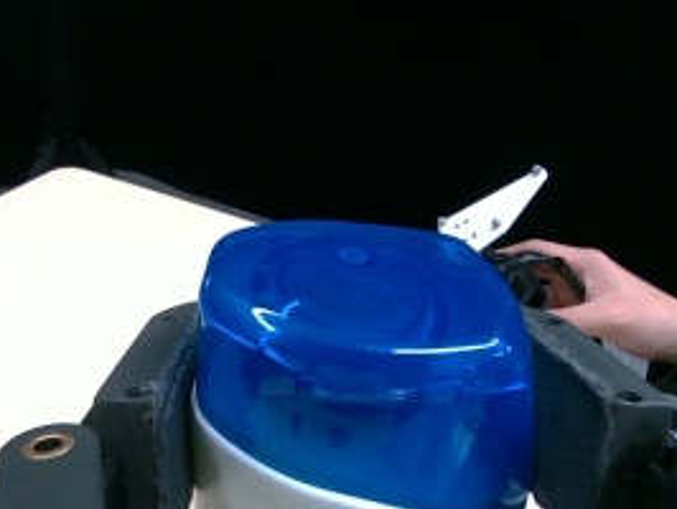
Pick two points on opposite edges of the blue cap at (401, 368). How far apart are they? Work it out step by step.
Real size ≈ 4.7 cm
Edge pixels: (200, 351), (529, 380)
Size in the image = sqrt((529 - 200)^2 + (380 - 351)^2) = 330 px
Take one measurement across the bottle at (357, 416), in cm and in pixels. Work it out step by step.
Real size ≈ 4.8 cm
Edge pixels: (194, 416), (530, 416)
Size in the image = 530 - 194 = 336 px
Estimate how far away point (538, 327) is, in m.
0.094
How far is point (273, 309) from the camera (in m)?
0.077
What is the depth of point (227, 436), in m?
0.077
